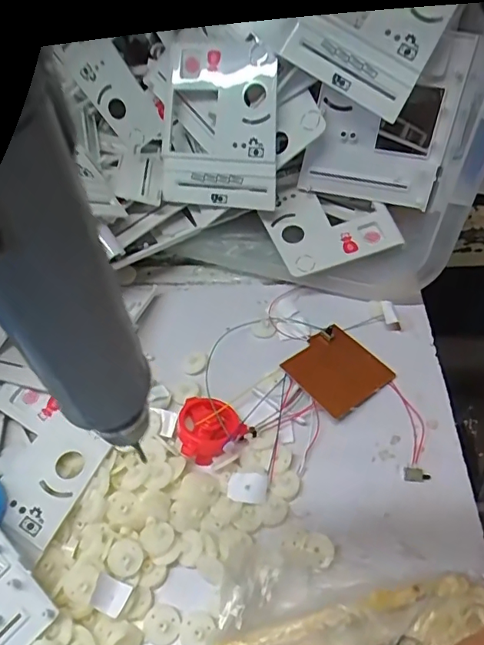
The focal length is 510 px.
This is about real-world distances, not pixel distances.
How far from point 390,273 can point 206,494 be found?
0.26m

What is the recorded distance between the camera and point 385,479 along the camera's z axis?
387 mm

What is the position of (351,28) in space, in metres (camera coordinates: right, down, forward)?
(0.090, -0.243, 0.424)

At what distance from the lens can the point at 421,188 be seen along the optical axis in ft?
1.56

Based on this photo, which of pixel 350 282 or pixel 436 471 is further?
pixel 350 282

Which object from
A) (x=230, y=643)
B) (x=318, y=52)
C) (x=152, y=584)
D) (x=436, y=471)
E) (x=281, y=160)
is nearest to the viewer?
(x=230, y=643)

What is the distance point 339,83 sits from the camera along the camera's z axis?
1.417ft

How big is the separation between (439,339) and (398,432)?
2.300 feet

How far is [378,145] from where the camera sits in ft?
1.56

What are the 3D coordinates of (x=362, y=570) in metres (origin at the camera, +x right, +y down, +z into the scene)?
(0.080, 0.165, 0.343)

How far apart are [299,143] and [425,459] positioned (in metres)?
0.29

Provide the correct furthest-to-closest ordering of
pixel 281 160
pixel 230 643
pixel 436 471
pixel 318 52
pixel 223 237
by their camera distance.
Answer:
pixel 223 237 > pixel 281 160 > pixel 318 52 > pixel 436 471 > pixel 230 643

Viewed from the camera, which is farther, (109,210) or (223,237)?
(223,237)

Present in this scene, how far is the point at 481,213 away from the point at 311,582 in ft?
1.33

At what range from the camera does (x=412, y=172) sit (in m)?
0.47

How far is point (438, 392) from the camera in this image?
424 mm

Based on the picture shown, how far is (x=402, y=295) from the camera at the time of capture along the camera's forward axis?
48.5cm

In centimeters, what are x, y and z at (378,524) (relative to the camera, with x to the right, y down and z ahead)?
(9.7, 14.4, 36.7)

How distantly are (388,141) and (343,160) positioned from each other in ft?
0.14

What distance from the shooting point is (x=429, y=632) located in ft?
1.00

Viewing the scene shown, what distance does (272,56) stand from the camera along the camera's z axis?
443 millimetres

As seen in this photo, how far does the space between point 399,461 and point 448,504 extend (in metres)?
0.04

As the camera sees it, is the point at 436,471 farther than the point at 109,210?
No
